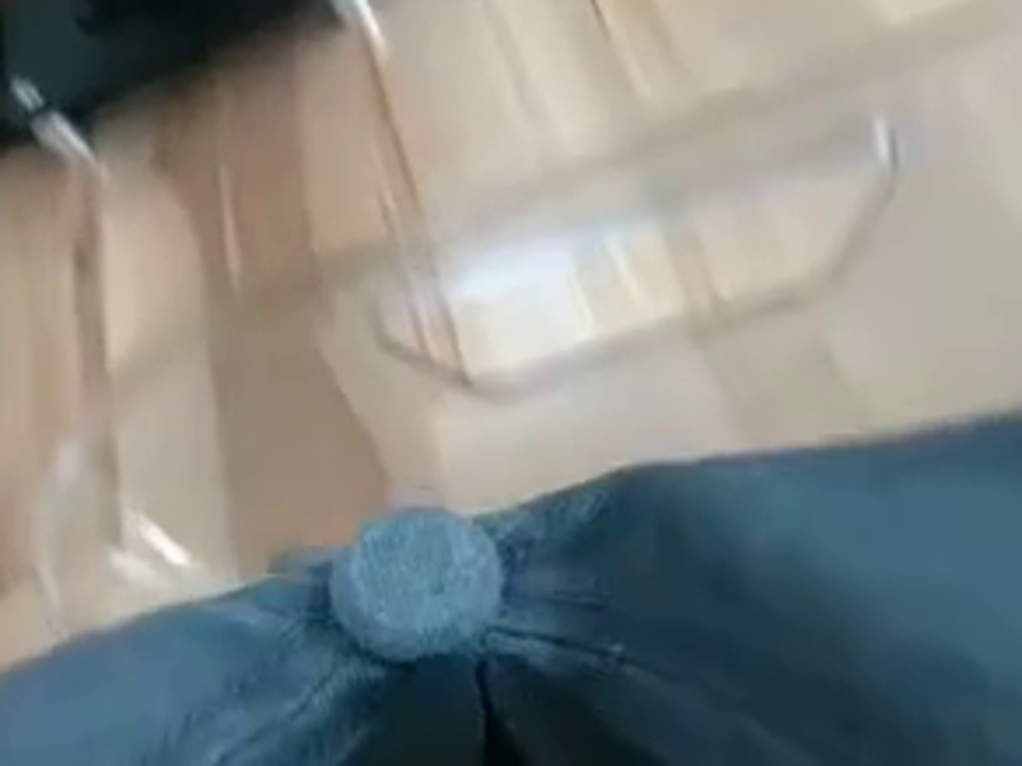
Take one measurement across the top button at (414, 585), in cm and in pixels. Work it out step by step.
True span: about 1.7 cm
Edges: (331, 599), (503, 571)
Span in pixels = sqrt((503 - 331)^2 + (599 - 571)^2) = 174 px
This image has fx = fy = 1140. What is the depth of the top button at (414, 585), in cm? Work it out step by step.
Distance = focal length * true span / span in pixels = 1140 * 1.7 / 174 = 11.1 cm
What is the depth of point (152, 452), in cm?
30.1
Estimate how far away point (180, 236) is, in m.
0.338
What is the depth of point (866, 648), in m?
0.113
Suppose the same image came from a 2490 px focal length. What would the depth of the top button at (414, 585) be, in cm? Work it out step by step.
Distance = focal length * true span / span in pixels = 2490 * 1.7 / 174 = 24.3 cm
